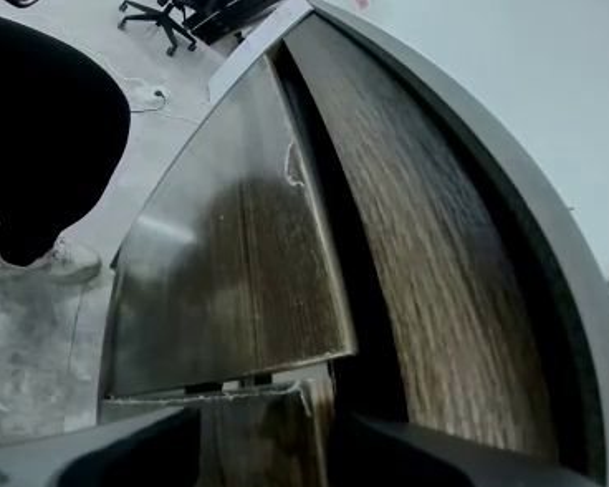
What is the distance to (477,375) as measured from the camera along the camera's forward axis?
0.069 meters

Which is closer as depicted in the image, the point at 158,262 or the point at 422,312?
the point at 422,312

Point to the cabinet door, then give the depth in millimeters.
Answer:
(230, 265), 159 millimeters

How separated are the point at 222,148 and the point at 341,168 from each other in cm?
12.8

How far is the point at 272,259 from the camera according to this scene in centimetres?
15.9

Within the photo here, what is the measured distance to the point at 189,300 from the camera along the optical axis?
170 millimetres

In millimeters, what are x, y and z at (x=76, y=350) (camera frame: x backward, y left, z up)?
(-430, 570, -253)

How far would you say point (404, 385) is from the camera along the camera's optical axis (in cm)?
8.4

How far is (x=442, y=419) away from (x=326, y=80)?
0.748 ft

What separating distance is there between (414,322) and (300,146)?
0.147 meters

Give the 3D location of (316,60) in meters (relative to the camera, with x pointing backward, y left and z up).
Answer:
(-0.216, -0.016, 0.172)

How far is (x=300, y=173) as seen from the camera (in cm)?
17.1

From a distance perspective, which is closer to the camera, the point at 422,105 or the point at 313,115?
the point at 422,105

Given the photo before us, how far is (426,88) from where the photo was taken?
0.391ft

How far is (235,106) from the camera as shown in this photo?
1.000ft

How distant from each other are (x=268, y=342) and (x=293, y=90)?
0.243 metres

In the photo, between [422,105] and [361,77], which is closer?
[422,105]

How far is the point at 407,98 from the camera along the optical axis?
132mm
